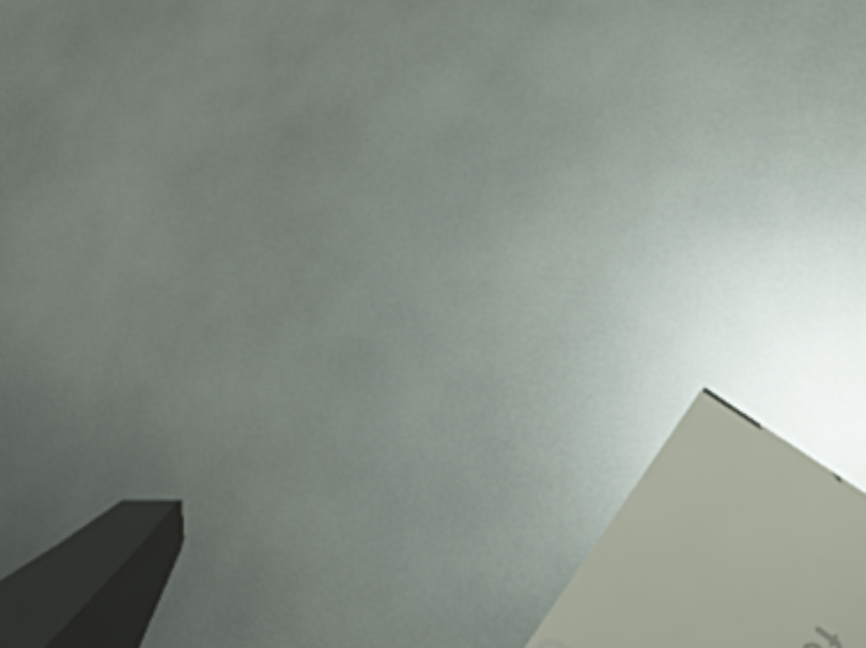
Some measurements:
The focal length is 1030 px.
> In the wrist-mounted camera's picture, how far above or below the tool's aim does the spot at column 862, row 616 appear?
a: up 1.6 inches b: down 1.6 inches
b
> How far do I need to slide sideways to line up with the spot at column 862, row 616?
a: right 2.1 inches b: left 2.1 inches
a
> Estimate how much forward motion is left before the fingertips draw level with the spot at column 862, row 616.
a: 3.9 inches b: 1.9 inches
b
